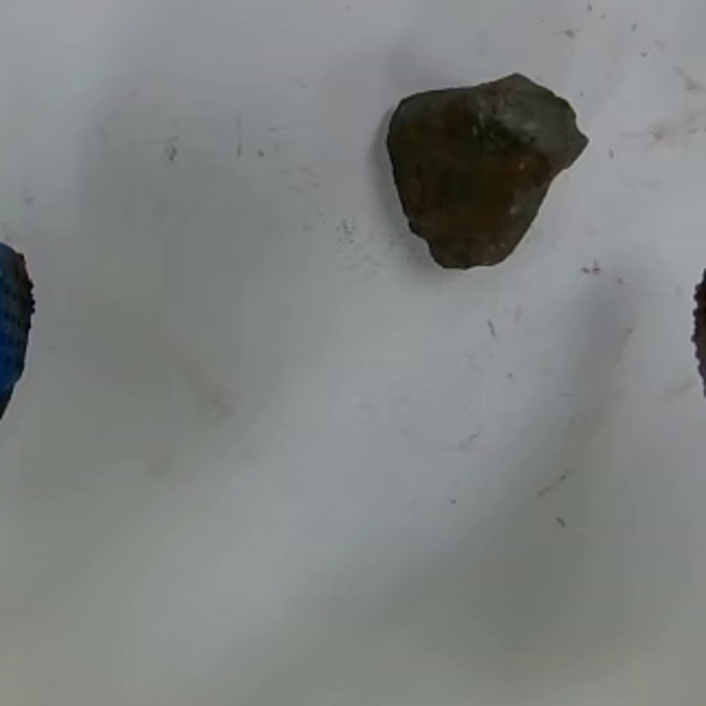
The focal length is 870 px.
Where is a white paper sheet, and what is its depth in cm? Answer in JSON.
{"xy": [324, 513], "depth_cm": 15.3}
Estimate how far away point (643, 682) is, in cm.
17.2
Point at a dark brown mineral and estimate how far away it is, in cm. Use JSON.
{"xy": [482, 150], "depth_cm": 11.0}
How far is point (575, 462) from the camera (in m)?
0.151
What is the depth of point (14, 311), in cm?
10.9
